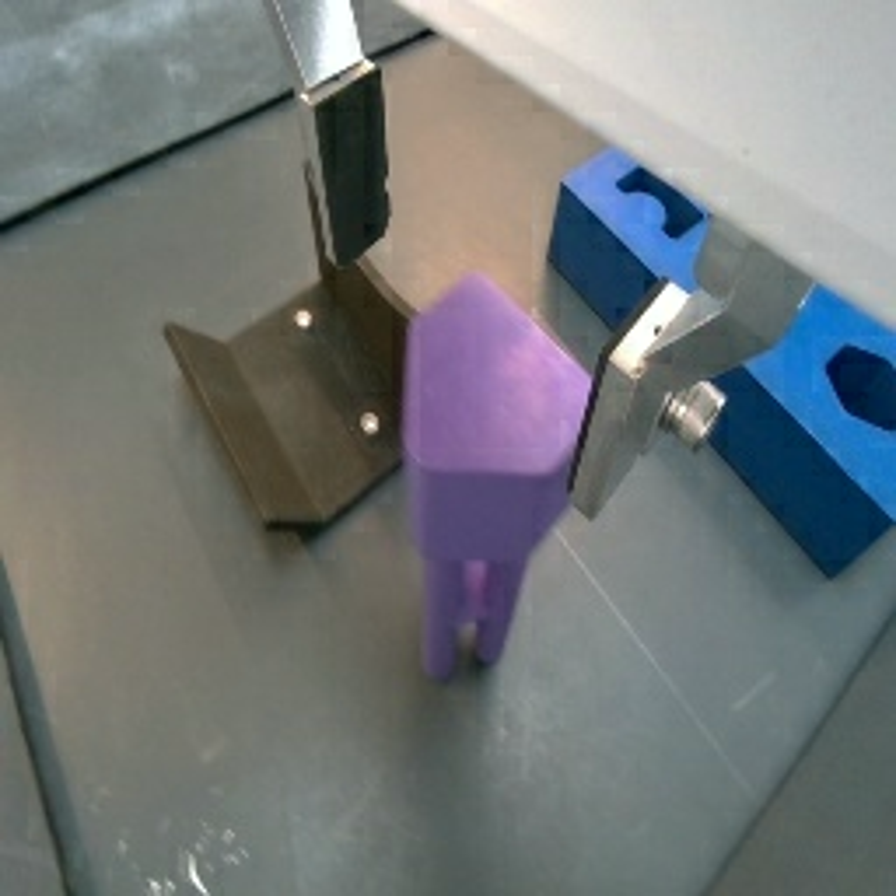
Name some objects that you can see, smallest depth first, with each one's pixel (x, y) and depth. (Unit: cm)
- purple plastic object: [491, 407]; 14.2 cm
- blue block with holes: [810, 425]; 27.1 cm
- dark metal bracket: [302, 404]; 32.2 cm

